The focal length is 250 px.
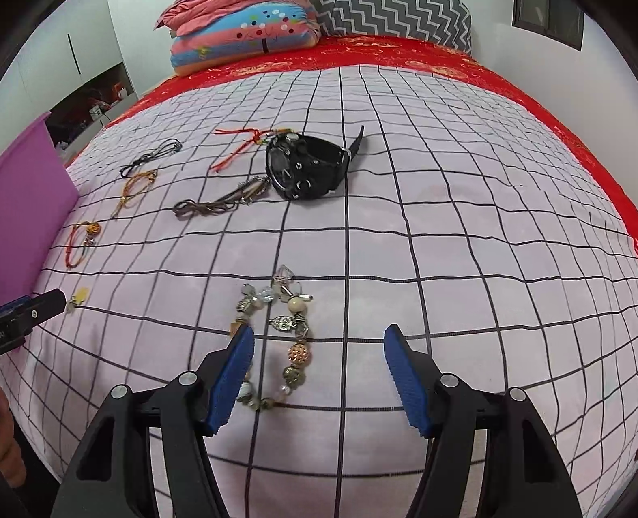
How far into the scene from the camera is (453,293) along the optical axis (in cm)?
13.9

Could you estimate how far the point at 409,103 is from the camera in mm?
327

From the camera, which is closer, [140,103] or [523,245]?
[523,245]

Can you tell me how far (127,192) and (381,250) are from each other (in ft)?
1.032

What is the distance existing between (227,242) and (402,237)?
0.128 metres

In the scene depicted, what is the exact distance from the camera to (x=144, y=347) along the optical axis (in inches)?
5.24

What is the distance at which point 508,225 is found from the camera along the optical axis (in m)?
0.170

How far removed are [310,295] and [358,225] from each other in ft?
0.211

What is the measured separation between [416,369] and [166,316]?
0.514 feet

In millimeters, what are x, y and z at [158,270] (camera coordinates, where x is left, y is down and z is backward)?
(128, 8, -169)

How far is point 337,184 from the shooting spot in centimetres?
20.0

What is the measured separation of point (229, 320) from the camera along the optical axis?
144mm

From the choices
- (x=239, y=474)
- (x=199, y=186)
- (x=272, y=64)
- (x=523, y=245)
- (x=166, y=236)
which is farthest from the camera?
(x=272, y=64)

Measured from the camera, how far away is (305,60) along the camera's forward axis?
630mm

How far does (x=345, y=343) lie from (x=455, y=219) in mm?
131

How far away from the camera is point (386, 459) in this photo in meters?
0.093

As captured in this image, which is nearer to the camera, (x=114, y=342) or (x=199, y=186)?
(x=114, y=342)

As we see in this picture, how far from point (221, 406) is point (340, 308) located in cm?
9.0

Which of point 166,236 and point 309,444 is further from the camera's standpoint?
point 166,236

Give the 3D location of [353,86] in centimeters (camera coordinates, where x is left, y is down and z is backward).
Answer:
(-6.5, -33.0, -38.7)

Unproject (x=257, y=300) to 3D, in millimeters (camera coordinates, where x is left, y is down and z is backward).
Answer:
(38, 25, -150)

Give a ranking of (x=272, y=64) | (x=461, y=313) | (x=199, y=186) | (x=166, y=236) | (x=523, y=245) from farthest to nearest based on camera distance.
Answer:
(x=272, y=64)
(x=199, y=186)
(x=166, y=236)
(x=523, y=245)
(x=461, y=313)

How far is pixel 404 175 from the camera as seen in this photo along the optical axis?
0.211 meters
